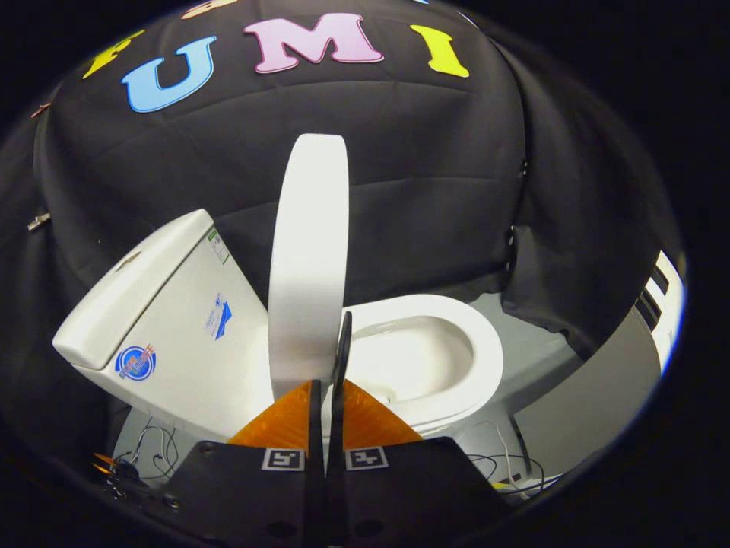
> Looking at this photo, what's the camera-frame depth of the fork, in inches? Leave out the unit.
no fork in this image
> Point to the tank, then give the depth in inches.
<167, 304>, 9.8 inches
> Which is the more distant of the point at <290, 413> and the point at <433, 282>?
point at <433, 282>
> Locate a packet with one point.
not in frame
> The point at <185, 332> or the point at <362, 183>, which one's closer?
point at <185, 332>
